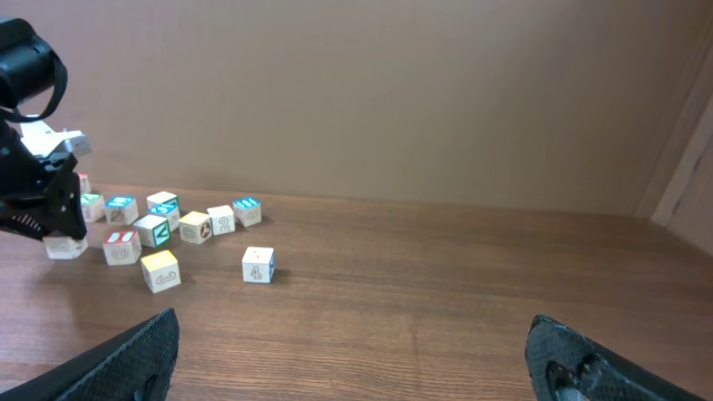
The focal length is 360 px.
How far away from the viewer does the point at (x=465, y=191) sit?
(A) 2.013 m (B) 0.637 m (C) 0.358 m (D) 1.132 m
(B)
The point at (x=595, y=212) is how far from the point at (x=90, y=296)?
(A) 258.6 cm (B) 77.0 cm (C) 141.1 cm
(B)
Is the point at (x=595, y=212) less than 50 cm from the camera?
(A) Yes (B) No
(B)
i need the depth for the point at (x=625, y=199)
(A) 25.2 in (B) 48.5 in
(A)
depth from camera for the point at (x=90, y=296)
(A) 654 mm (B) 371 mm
(B)
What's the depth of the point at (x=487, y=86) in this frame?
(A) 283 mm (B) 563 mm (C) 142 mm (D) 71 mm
(B)
